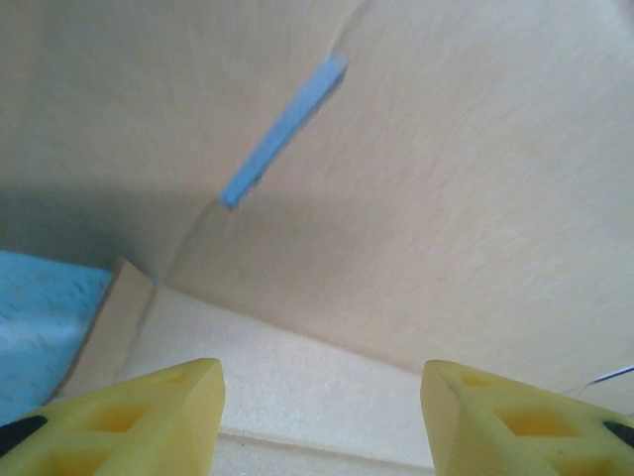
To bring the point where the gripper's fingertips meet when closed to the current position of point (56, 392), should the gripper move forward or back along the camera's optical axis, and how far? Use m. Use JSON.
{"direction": "forward", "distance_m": 0.077}

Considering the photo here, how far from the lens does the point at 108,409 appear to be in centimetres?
7.0

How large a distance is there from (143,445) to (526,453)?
0.182ft

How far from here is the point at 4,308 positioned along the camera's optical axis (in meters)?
0.17

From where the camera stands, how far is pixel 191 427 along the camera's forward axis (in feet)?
0.24

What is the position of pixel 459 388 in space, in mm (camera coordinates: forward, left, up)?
(74, -27, -29)

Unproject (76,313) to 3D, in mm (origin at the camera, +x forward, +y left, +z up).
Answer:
(183, 115, -37)

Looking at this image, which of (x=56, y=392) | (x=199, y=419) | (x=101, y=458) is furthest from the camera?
(x=56, y=392)

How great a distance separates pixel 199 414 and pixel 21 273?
6.10 inches

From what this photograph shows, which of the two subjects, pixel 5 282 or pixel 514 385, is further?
pixel 5 282

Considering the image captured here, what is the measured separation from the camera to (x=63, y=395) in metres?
0.17

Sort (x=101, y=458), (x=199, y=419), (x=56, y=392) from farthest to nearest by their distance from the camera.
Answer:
(x=56, y=392) > (x=199, y=419) > (x=101, y=458)

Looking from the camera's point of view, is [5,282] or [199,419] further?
[5,282]

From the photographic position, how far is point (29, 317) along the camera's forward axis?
17.4 cm

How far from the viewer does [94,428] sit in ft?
0.22

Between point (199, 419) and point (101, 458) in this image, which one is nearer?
point (101, 458)

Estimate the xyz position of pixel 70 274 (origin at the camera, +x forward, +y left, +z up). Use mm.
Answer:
(188, 121, -18)

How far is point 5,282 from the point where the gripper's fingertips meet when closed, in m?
0.17

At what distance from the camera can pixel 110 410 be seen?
7.0 centimetres

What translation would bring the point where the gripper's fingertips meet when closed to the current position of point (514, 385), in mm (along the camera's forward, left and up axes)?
(-18, -37, 5)

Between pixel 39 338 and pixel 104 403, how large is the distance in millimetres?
137

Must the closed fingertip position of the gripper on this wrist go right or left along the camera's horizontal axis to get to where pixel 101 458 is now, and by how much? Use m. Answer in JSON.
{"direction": "left", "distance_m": 0.034}

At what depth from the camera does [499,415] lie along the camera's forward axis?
0.07 metres

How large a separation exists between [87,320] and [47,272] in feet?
0.10

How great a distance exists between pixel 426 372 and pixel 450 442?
0.68 inches

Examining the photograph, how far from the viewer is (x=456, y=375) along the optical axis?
7.9 centimetres
